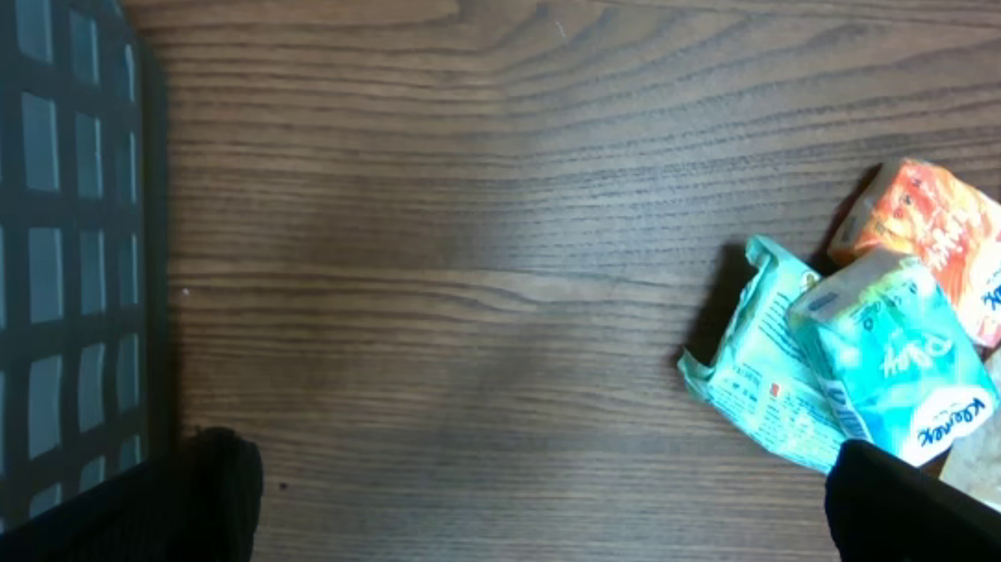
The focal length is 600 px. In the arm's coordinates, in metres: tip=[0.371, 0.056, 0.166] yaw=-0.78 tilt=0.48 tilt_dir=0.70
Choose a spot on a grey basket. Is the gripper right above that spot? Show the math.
Grey basket: at (37, 196)
Spot straight below the gripper: (517, 336)
Offset right in the picture: about -0.132 m
Offset up in the picture: about 0.050 m
Picture right, in the arm's axes = (cos(yaw), sin(yaw)) = (cos(-0.78), sin(-0.78)) = (0.711, -0.703)
Picture up, in the arm's axes = (-sin(yaw), cos(yaw)) = (0.703, 0.711)
Move = offset right * picture right + offset up * picture up = -0.132 * (0.711, -0.703) + 0.050 * (0.703, 0.711) = (-0.059, 0.128) m
New position = tip + move = (0.371, 0.056) + (-0.059, 0.128) = (0.312, 0.184) m
Length of the move = sqrt((-0.059)^2 + 0.128^2) = 0.141 m
Lined up (within 0.02 m)? 0.141 >= 0.02, so no
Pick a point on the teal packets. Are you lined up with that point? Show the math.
Teal packets: at (872, 363)
Spot straight below the gripper: (517, 336)
Offset right in the picture: about 0.130 m
Offset up in the picture: about -0.004 m
Picture right, in the arm's axes = (cos(yaw), sin(yaw)) = (cos(-0.78), sin(-0.78)) = (0.711, -0.703)
Picture up, in the arm's axes = (-sin(yaw), cos(yaw)) = (0.703, 0.711)
Move = offset right * picture right + offset up * picture up = 0.130 * (0.711, -0.703) + (-0.004) * (0.703, 0.711) = (0.090, -0.094) m
New position = tip + move = (0.371, 0.056) + (0.090, -0.094) = (0.461, -0.038) m
Length of the move = sqrt(0.090^2 + (-0.094)^2) = 0.130 m
Lined up (within 0.02 m)? 0.130 >= 0.02, so no
